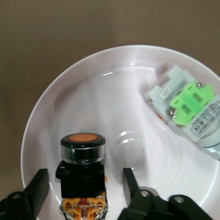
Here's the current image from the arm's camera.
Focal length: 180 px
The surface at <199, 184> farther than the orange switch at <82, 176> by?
about 3.7 cm

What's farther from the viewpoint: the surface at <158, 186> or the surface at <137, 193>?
the surface at <158, 186>

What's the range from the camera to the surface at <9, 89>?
about 14.5 cm

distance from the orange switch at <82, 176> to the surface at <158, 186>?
about 7.5 cm

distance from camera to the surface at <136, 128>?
about 15.6 cm

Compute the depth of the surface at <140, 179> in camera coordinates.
about 16.0 cm

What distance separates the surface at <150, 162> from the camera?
about 16.0 cm

